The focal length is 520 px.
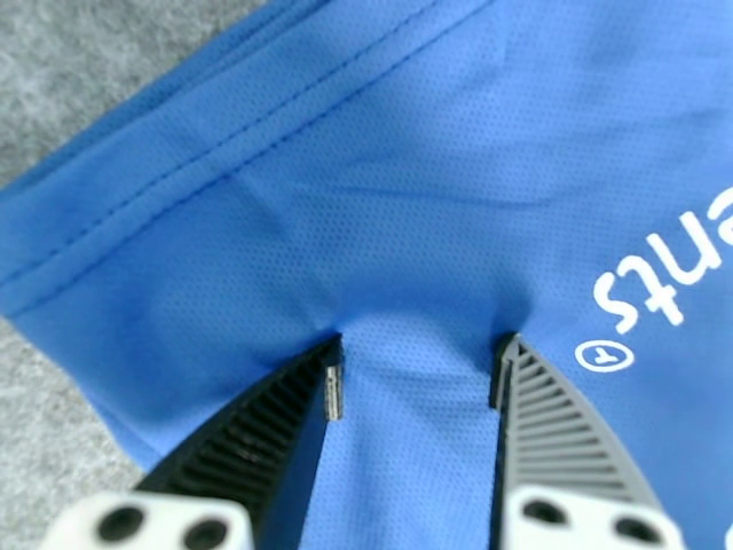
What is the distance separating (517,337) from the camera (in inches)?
4.93

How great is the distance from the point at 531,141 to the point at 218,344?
0.287 ft

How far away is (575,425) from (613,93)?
7.4 cm

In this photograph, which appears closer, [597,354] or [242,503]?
[242,503]

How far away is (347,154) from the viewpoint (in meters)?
0.116

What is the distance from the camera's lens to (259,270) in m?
0.121

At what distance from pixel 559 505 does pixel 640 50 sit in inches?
3.78

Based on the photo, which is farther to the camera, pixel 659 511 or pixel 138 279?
pixel 138 279

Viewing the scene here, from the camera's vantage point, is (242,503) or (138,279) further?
(138,279)

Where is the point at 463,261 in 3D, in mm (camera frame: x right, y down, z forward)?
(25, -2, 124)

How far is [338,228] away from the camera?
119mm

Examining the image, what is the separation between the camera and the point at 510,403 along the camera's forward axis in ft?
0.330

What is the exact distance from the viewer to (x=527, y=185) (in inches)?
4.80

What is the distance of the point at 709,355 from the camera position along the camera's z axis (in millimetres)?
140

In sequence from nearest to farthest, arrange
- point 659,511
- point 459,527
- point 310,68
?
point 659,511 → point 310,68 → point 459,527

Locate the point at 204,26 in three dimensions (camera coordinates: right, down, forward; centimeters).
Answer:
(-3.1, -4.9, 10.6)

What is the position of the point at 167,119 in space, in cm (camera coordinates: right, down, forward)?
(-4.0, -3.1, 10.9)

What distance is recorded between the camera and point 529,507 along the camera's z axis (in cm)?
7.5

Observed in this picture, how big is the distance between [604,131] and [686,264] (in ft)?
0.138

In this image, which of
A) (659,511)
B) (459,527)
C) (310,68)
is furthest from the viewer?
(459,527)

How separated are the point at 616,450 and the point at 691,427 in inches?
3.14

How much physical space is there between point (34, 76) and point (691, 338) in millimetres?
167

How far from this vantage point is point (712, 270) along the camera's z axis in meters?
0.133
